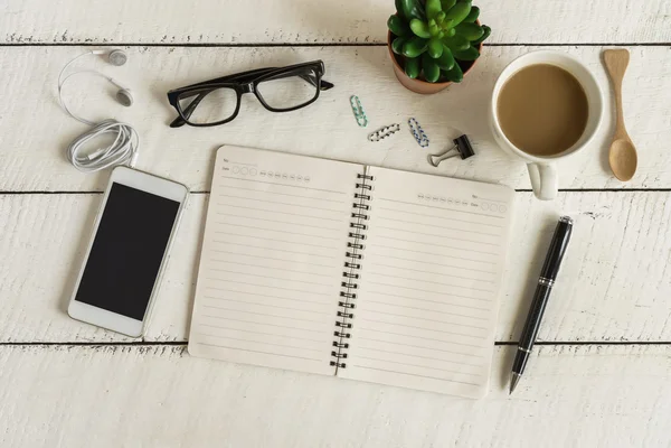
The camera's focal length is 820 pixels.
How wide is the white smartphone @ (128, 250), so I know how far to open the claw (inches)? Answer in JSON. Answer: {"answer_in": 2.5}
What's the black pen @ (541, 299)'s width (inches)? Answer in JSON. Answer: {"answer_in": 0.4}
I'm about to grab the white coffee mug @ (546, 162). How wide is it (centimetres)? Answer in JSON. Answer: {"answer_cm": 8.7}
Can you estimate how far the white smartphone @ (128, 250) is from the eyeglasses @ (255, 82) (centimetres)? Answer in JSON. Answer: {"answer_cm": 17.6}
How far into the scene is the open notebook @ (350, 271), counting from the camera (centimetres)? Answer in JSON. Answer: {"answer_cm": 68.3}
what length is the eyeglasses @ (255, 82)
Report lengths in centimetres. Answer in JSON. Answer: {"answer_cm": 13.5}
